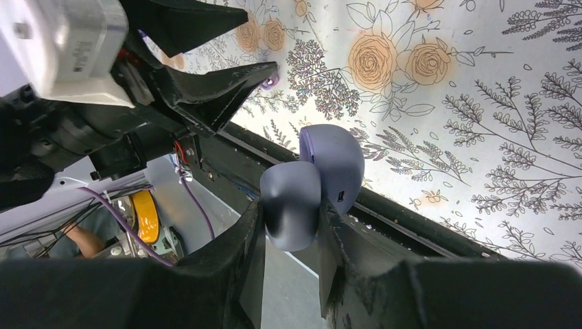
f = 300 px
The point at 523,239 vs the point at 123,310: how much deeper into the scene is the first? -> About 158 millimeters.
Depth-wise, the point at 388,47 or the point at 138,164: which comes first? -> Going with the point at 388,47.
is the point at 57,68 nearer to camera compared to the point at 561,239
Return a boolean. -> True
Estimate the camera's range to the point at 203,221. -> The point at 203,221 sits about 631 millimeters away.
